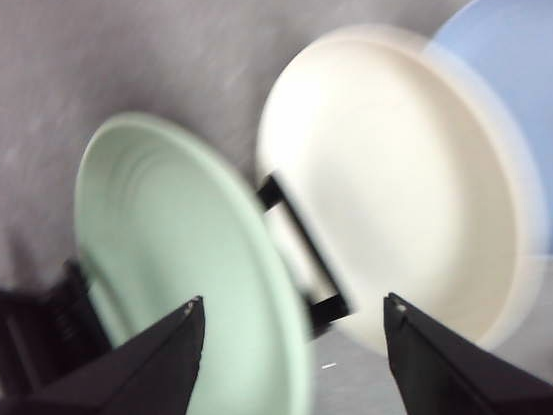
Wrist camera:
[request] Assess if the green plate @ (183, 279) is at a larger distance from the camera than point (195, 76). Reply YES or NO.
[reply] NO
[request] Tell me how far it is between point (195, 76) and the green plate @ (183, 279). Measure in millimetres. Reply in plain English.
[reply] About 208 millimetres.
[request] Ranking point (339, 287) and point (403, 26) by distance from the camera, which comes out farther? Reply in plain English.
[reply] I think point (403, 26).
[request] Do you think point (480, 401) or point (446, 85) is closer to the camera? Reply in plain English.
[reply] Point (480, 401) is closer to the camera.
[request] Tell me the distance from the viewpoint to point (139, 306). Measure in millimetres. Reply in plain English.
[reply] The depth is 297 millimetres.
